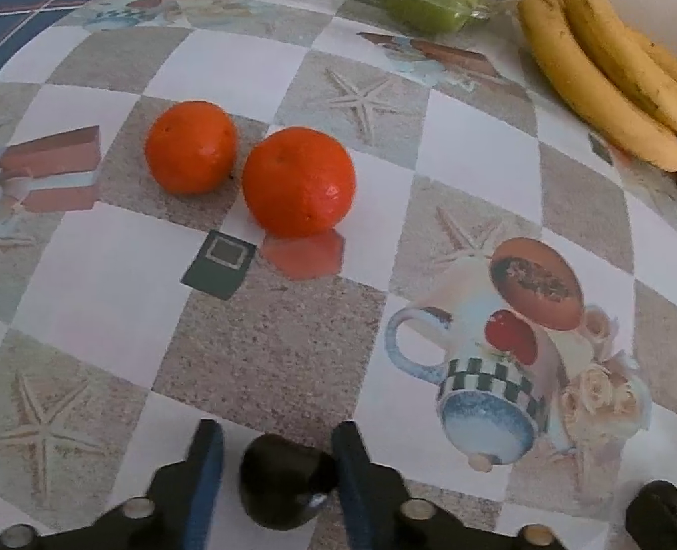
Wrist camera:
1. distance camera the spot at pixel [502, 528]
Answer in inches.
About 4.8 inches from the camera.
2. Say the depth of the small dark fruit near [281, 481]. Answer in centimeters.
Close to 10.0 centimeters.
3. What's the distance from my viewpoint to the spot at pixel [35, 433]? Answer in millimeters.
104 millimeters from the camera.
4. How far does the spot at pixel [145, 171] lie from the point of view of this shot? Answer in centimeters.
I'd say 15.4 centimeters.
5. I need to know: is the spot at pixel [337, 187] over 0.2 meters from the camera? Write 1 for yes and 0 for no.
0
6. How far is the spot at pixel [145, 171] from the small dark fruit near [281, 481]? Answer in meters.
Close to 0.131 meters.
